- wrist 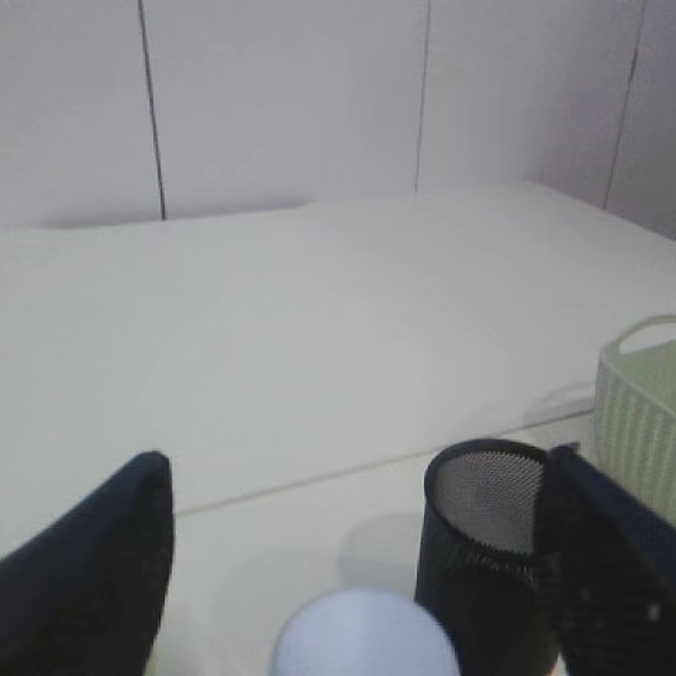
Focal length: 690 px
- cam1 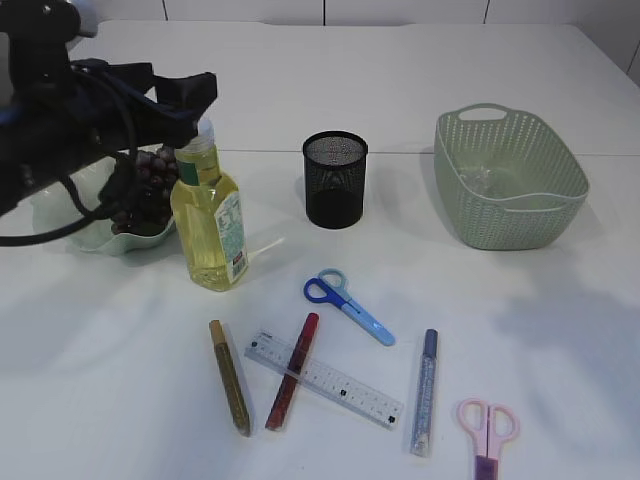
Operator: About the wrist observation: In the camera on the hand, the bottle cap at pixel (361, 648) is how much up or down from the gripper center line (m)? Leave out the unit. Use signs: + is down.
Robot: 0.040
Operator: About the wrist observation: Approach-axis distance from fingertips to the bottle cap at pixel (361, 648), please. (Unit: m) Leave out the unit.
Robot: 0.006
